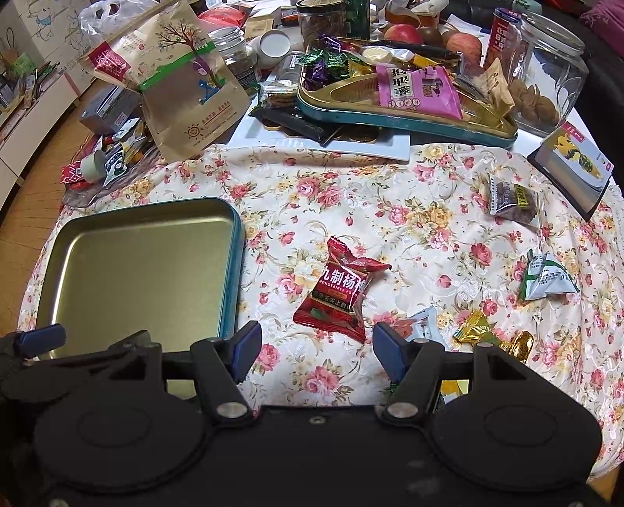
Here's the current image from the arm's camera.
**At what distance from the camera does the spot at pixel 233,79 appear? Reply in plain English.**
Depth: 35.8 centimeters.

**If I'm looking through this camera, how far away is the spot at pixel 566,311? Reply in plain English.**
The spot at pixel 566,311 sits about 21.7 centimeters away.

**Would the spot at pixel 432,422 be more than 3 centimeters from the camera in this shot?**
Yes

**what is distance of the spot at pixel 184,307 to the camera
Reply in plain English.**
The depth is 26.7 centimeters.

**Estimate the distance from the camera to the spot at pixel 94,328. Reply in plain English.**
It's roughly 26.5 centimeters from the lens.

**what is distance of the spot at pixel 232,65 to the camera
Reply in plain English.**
The camera is 35.8 centimeters from the spot at pixel 232,65.

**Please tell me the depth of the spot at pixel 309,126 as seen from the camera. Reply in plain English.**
32.2 centimeters.

